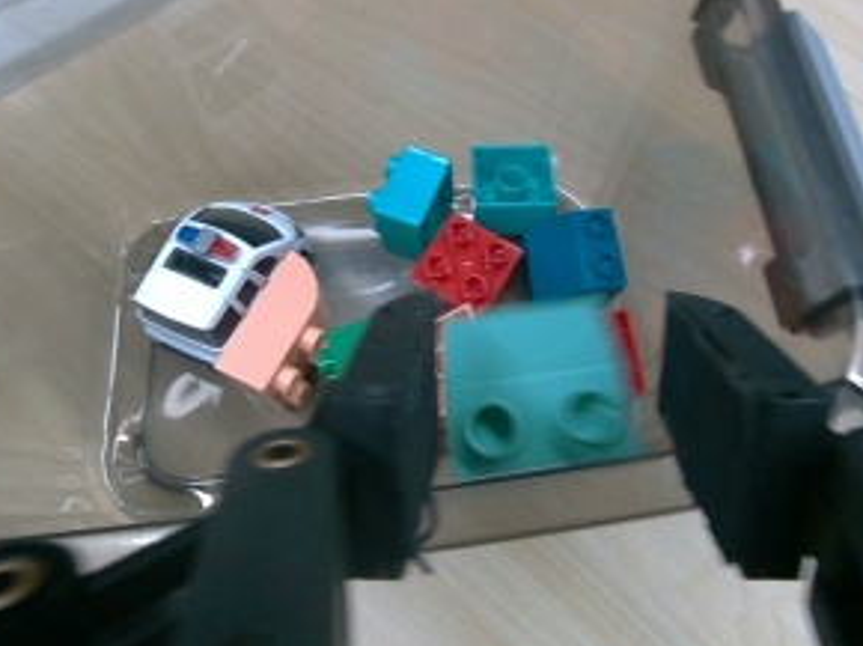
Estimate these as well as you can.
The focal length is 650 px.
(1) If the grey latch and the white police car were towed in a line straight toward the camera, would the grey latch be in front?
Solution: yes
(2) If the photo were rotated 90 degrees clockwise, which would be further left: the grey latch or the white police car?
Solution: the white police car
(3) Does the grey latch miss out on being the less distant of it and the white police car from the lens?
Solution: no
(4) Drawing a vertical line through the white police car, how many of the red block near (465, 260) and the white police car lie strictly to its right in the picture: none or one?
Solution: one
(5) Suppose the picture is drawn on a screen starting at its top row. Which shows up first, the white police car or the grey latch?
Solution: the grey latch
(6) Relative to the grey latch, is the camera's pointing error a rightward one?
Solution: no
